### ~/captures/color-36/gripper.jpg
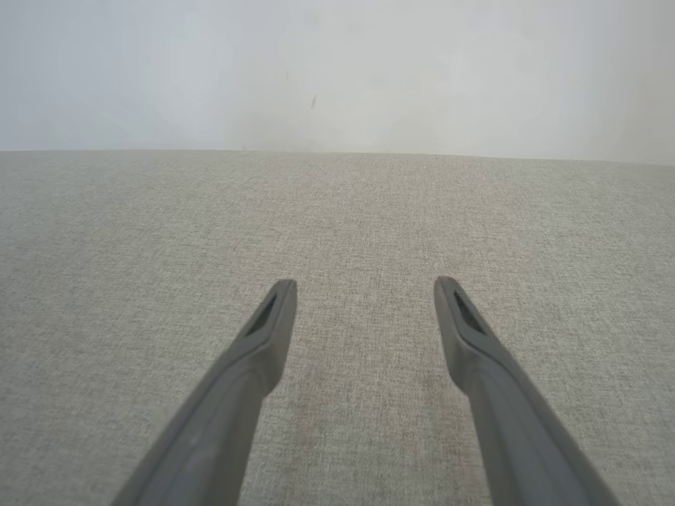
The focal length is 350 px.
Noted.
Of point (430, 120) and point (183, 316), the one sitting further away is point (430, 120).
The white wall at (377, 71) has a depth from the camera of 46 cm.
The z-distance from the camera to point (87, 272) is 21 cm.
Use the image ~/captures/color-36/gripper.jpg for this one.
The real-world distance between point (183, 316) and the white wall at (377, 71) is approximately 41 cm.
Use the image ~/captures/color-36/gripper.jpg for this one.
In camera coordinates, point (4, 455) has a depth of 14 cm.
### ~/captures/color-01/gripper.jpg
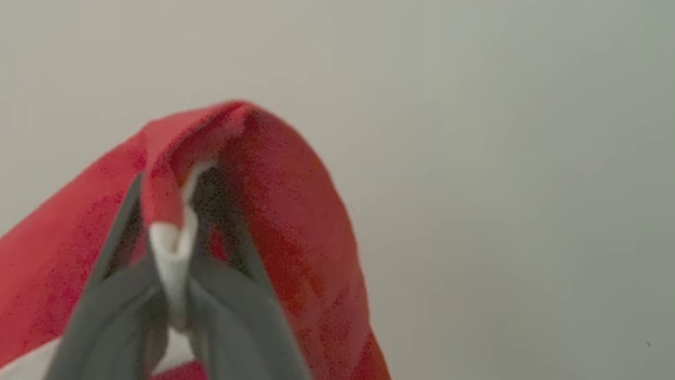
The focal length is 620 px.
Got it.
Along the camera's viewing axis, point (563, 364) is 30 cm out.
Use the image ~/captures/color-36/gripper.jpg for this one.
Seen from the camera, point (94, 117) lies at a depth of 58 cm.
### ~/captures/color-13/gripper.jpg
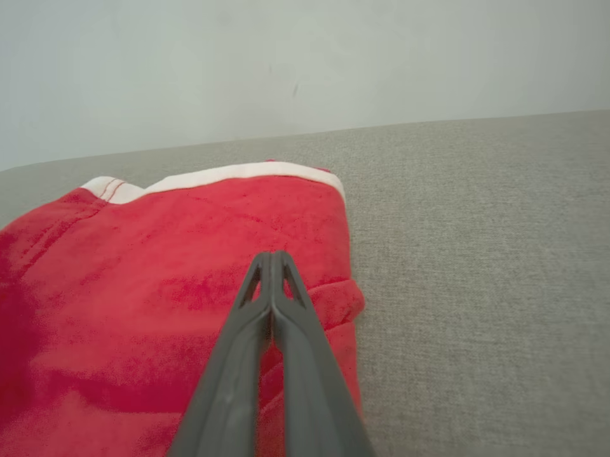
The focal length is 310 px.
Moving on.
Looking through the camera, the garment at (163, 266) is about 14 cm away.
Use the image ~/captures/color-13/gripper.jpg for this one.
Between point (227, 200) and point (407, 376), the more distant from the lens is point (227, 200).
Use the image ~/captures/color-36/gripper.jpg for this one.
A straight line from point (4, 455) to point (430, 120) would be 51 cm long.
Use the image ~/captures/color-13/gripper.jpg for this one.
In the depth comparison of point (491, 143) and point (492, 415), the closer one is point (492, 415).
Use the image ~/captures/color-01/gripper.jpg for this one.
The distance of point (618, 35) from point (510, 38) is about 4 cm.
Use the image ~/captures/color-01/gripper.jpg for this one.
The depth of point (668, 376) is 29 cm.
